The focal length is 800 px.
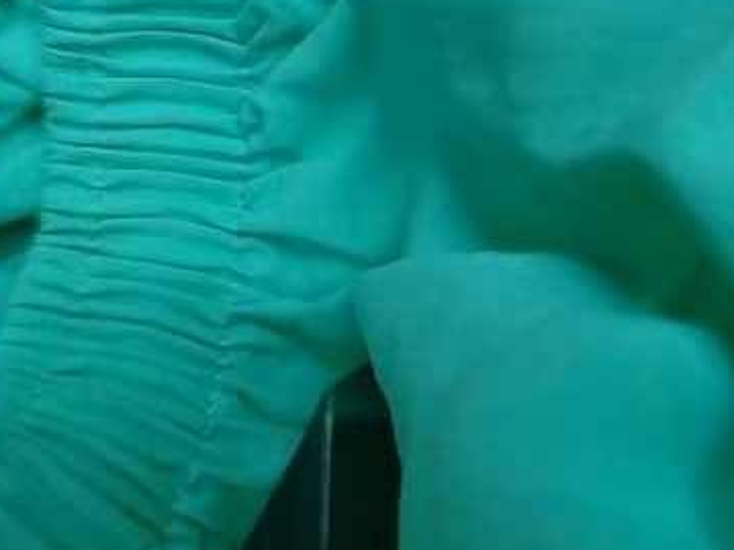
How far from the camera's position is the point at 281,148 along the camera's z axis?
0.098m

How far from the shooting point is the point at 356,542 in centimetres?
6.1

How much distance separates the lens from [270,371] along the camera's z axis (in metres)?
0.088

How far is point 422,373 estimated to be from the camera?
6.8cm

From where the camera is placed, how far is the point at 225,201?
9.7cm

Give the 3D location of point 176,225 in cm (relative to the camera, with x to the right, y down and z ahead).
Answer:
(-2.3, -0.6, 9.6)

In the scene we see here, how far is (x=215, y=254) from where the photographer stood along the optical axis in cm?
9.4

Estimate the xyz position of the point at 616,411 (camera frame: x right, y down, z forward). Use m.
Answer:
(0.019, 0.010, 0.059)

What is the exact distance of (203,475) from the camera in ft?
0.279

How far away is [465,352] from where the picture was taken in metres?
0.067

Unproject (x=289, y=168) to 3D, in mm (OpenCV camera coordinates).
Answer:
(-9, -13, 98)

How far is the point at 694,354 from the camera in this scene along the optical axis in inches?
2.37
